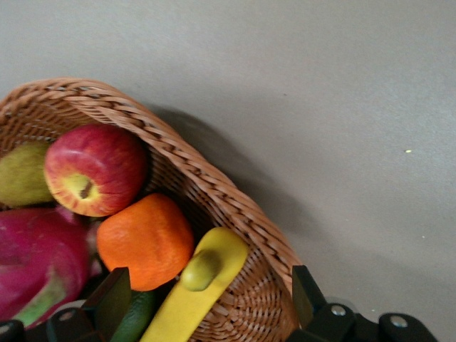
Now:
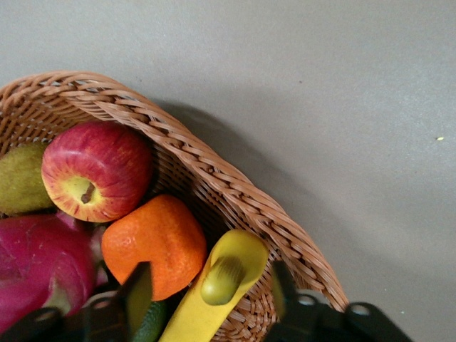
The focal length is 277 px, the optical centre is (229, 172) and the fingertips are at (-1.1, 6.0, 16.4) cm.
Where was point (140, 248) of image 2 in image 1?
[132, 241]
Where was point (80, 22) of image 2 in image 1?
[86, 31]
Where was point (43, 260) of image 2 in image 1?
[42, 249]
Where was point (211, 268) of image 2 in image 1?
[192, 260]
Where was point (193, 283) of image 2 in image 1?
[180, 276]
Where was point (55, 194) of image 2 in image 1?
[56, 189]
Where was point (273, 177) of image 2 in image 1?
[258, 181]
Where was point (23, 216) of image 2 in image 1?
[26, 209]
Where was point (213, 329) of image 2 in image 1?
[197, 320]
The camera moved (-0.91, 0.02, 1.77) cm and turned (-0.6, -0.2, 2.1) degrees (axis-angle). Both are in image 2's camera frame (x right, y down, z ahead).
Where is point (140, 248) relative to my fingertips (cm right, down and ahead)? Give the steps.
Match in image 1: (132, 241)
Lens distortion: small
Corrected for the turn = (132, 241) rotated by (0.6, 0.2, -2.1) degrees = (136, 241)
Shift in y = 241 − 248 = -7 px, too small to triangulate
Depth by eye ≈ 17.7 cm
Right of the camera = (x − centre x) × depth / focal length = (140 − 229) × 17.7 / 277 = -5.7 cm
Down from the camera = (y − centre y) × depth / focal length = (248 − 172) × 17.7 / 277 = 4.9 cm
From the fingertips = (right, down, depth) − fingertips = (-5.7, 4.9, 17.7) − (-1.1, 6.0, 16.4) = (-4.6, -1.1, 1.3) cm
Between the fingers? maybe
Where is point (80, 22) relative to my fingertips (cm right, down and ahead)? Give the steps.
Match in image 1: (86, 31)
Lens distortion: small
Corrected for the turn = (86, 31) rotated by (0.6, 0.2, -2.1) degrees = (81, 33)
Shift in y = 33 − 22 = 11 px
Pixels from centre = 33 − 172 = -139 px
Depth = (focal length × move down − pixels from centre × move ahead) / shift = (277 × 0.02 − (-139) × 1.77) / 11 = (5.54 − (-246.03)) / 11 = 251.57 / 11 = 22.9 cm
Right of the camera ≈ -12.5 cm
Down from the camera ≈ -12.6 cm
From the fingertips = (right, down, depth) − fingertips = (-12.5, -12.6, 22.9) − (-1.1, 6.0, 16.4) = (-11.4, -18.6, 6.5) cm
Between the fingers? no
